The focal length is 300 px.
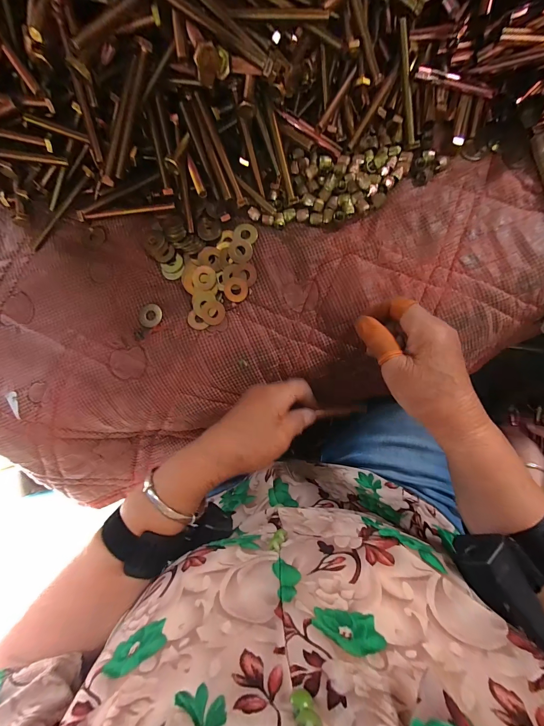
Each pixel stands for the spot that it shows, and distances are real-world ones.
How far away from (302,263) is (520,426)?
60.9cm

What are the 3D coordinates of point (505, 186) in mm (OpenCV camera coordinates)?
(235, -177, 298)

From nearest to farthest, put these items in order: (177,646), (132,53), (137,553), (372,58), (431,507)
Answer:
1. (177,646)
2. (137,553)
3. (132,53)
4. (372,58)
5. (431,507)

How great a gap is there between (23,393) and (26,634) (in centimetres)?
20.4

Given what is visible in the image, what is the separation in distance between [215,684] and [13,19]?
506mm

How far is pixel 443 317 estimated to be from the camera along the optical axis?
28.9 cm

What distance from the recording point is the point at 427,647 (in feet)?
0.539

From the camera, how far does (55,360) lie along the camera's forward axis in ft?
1.004

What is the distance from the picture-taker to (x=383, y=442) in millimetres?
377

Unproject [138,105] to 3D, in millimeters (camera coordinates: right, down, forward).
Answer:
(-120, -232, 266)

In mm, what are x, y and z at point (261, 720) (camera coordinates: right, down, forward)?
(-5, 163, 136)

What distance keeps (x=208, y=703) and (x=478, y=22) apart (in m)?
0.536

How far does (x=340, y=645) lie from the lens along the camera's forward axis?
0.527ft

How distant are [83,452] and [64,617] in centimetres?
16.6

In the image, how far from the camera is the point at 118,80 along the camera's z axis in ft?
0.883

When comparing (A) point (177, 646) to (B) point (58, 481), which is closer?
(A) point (177, 646)

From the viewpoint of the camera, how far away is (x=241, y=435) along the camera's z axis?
0.809 ft

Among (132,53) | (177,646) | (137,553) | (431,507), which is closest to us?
(177,646)

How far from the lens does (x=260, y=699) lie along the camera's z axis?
0.143 metres

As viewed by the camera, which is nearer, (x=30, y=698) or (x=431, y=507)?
(x=30, y=698)

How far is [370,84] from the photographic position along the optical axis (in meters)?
0.300

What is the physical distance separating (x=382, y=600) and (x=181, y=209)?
376mm
